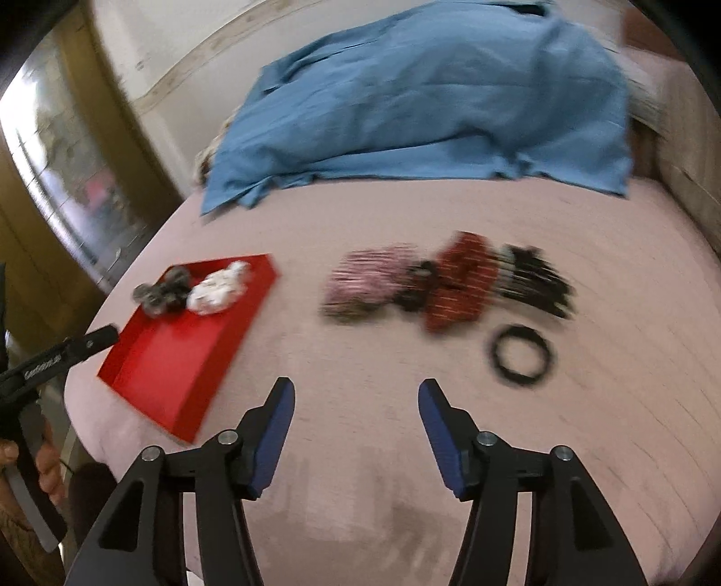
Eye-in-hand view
Report the depth value at the spot at (286, 518). About 15.5 cm.
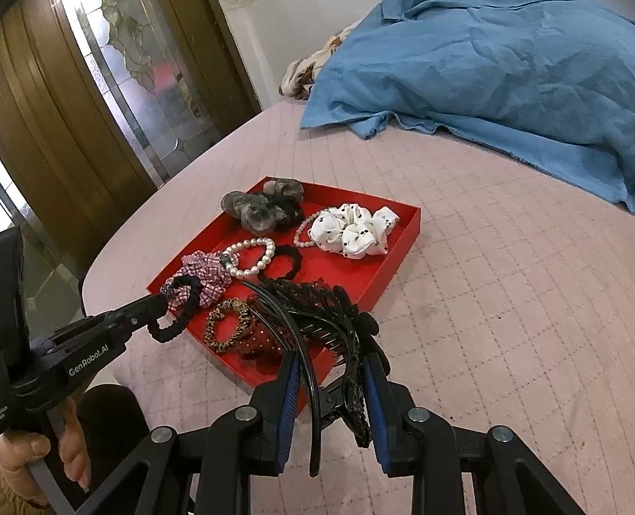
Report the depth value at the spot at (265, 75). About 107.4 cm.
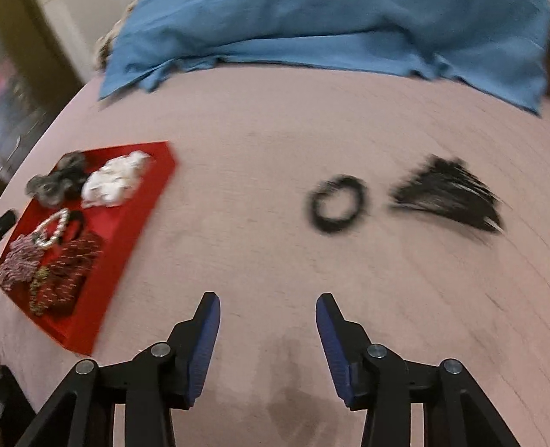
Report the depth value at the spot at (176, 269). About 21.6 cm.
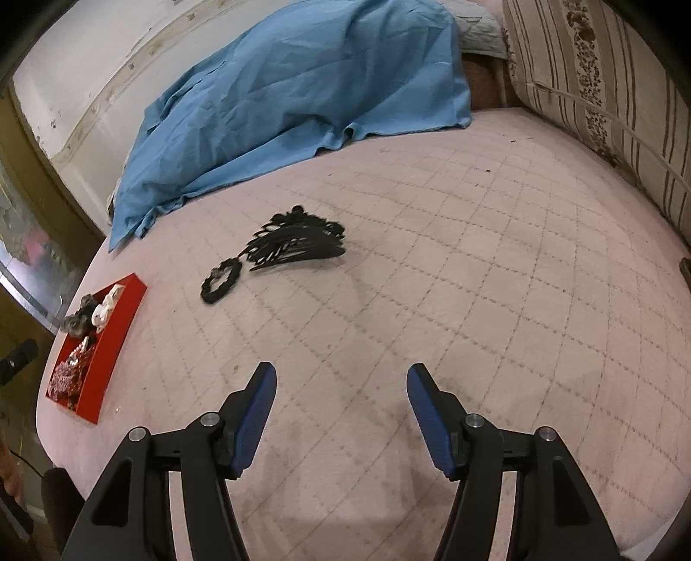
Report the depth value at the spot at (398, 265). About 21.0 cm.
